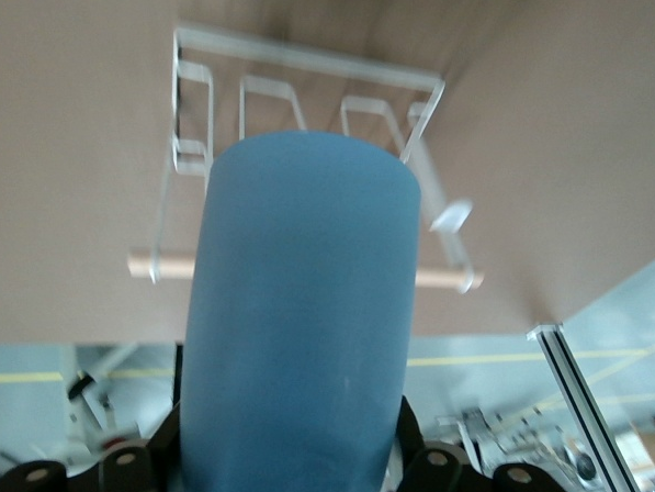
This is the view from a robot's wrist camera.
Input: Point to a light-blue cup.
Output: (302, 311)
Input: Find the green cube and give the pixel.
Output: Not visible
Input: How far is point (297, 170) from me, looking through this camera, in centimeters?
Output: 11cm
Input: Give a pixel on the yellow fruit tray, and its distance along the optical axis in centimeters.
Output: No yellow fruit tray in this image
